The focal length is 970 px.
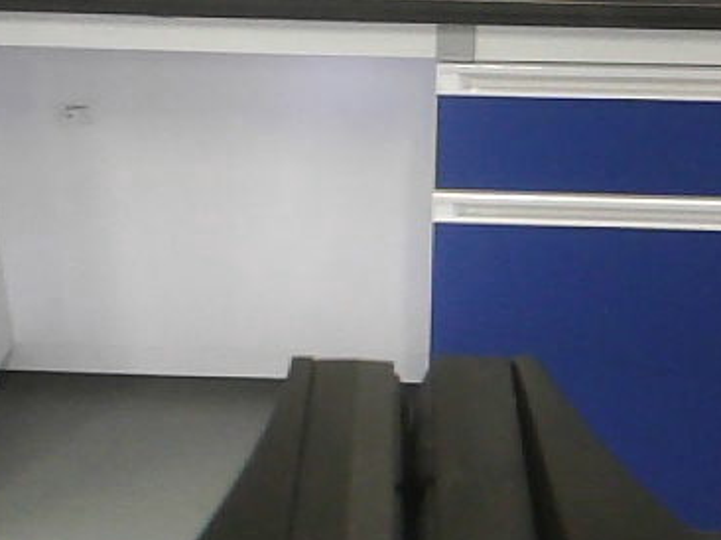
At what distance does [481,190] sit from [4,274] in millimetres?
883

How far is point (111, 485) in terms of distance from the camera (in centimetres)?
146.9

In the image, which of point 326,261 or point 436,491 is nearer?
point 436,491

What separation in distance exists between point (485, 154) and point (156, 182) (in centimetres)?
63.7

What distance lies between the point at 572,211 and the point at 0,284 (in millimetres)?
959

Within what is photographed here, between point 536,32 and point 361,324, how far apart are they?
73.6 centimetres

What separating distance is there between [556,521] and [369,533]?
0.052ft

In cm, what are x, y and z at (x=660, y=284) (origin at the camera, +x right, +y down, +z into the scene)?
(33.1, 1.7, 107.2)

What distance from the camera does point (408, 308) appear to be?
155.4cm

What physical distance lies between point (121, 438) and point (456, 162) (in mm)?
795

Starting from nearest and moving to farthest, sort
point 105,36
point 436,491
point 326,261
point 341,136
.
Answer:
point 436,491, point 105,36, point 341,136, point 326,261

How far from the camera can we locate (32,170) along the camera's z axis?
4.875ft

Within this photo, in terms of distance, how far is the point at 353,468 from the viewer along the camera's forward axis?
0.311 ft

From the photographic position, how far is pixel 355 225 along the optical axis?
1.489 meters

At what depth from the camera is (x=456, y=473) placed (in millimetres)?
95

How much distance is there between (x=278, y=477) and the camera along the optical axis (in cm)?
9.3

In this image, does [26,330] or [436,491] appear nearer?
[436,491]

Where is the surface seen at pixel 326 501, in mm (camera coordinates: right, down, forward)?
(-3, 20, 90)

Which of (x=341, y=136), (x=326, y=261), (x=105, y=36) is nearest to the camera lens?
(x=105, y=36)

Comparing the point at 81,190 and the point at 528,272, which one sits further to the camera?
the point at 81,190

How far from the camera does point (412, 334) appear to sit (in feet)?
5.177

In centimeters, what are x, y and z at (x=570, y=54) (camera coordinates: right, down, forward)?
(20.8, -21.4, 94.5)

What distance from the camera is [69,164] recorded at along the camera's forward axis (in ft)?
4.844
